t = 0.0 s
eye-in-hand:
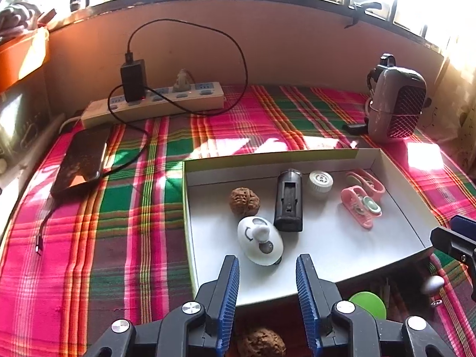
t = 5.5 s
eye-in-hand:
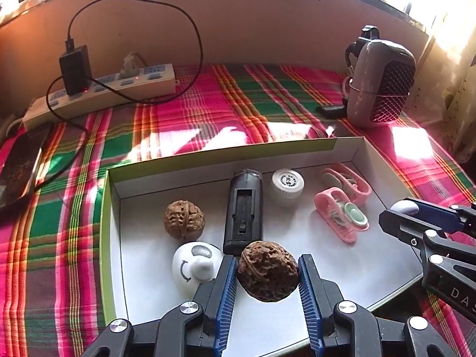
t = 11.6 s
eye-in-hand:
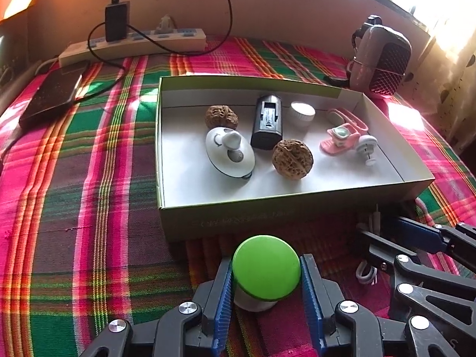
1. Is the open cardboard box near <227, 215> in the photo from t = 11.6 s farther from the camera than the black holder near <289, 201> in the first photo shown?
no
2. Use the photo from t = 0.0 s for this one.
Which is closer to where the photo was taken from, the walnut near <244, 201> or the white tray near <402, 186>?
walnut
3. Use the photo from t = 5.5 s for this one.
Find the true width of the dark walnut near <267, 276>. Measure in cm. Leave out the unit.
3.1
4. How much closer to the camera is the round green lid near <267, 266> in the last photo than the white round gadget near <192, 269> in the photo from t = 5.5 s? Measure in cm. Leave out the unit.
2.2
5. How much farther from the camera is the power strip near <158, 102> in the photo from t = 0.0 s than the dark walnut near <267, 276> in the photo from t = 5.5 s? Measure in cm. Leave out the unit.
23.3
